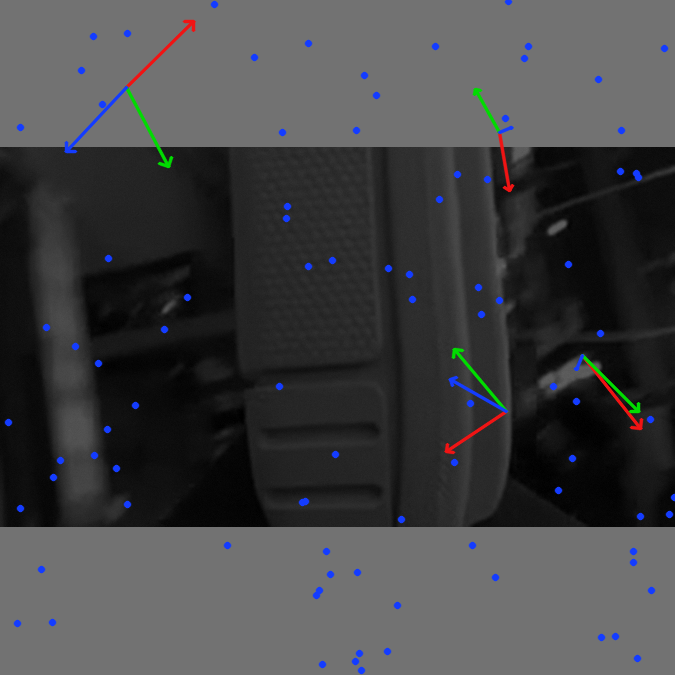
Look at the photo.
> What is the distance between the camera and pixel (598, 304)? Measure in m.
around 4.71 metres
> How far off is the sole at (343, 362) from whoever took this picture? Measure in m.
around 0.08 metres
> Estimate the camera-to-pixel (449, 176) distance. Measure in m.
around 0.07 metres
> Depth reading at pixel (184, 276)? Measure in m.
around 2.56 metres
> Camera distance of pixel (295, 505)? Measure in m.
around 0.08 metres
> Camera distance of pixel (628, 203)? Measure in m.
around 4.64 metres
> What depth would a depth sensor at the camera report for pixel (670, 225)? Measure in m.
around 4.59 metres
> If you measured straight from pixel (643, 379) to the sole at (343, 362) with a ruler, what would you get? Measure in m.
around 4.90 metres
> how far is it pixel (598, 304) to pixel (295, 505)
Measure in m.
around 4.86 metres
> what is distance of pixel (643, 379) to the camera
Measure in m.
around 4.68 metres
